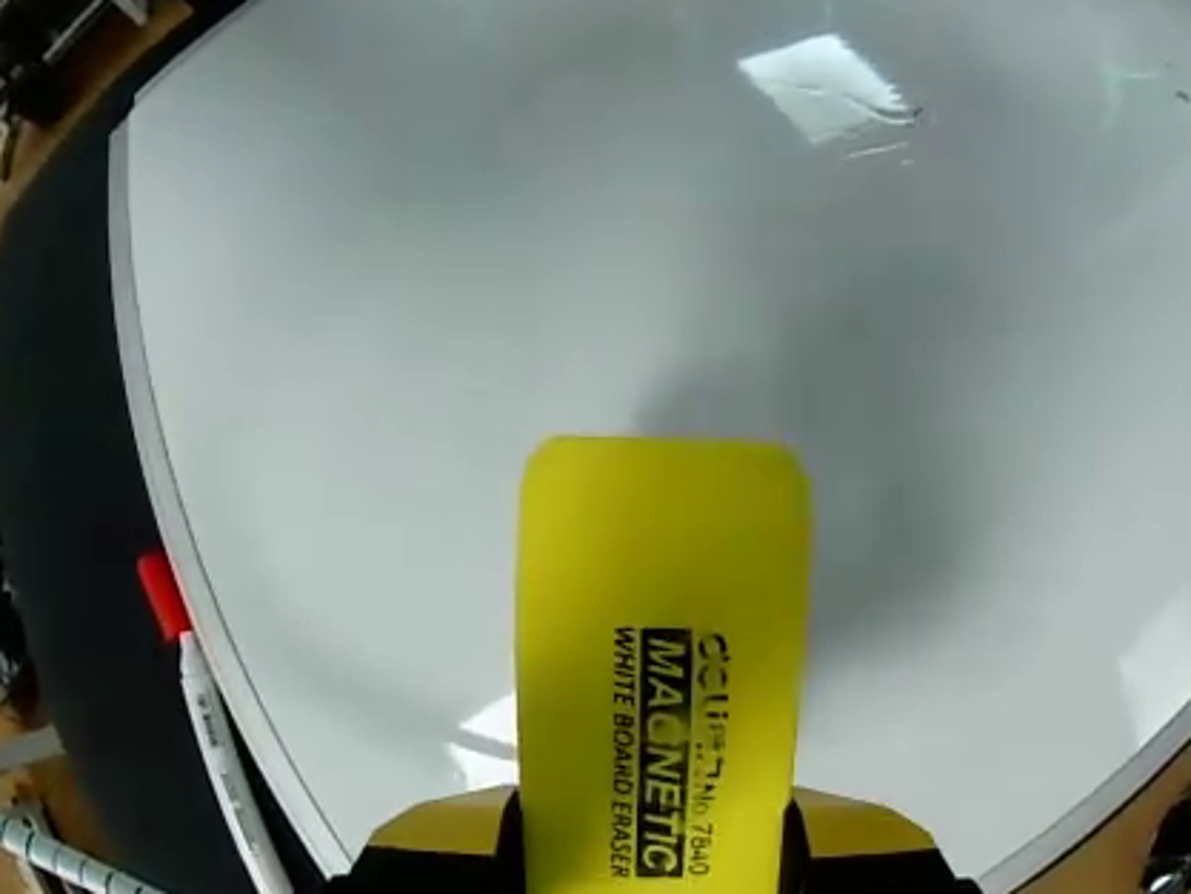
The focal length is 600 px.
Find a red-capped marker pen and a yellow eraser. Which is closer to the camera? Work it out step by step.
Red-capped marker pen: pixel (247, 824), depth ≈ 17.9 cm
Yellow eraser: pixel (658, 549), depth ≈ 9.1 cm
Comparison: 9.1 < 17.9
Answer: yellow eraser
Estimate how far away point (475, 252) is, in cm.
18.2
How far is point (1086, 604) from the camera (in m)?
0.172
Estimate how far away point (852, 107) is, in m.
0.177
